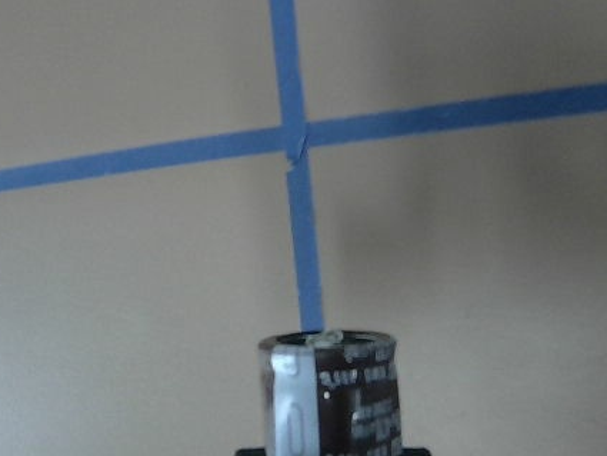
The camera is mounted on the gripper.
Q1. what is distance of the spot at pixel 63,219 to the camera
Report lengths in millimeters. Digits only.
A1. 289

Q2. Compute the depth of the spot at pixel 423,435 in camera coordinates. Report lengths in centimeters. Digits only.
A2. 25.4

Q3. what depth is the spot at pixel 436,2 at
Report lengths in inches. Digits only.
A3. 9.4

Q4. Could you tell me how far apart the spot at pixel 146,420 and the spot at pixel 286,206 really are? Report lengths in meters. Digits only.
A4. 0.116

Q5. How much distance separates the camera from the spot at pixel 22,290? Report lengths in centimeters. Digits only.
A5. 29.8

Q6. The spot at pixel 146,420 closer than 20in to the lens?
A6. yep

